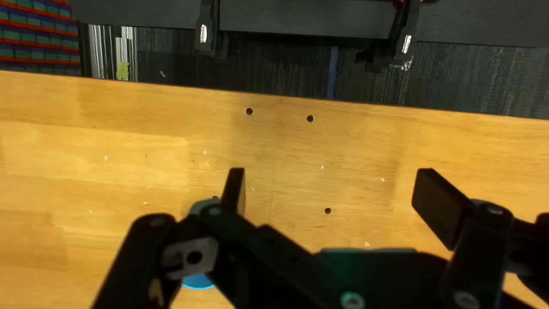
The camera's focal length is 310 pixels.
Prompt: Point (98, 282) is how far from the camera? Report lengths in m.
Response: 0.495 meters.

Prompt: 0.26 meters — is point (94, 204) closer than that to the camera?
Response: No.

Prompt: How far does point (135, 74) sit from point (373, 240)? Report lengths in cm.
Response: 120.5 centimeters.

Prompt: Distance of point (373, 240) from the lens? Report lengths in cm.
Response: 44.8 centimeters.

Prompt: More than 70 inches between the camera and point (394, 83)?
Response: No.

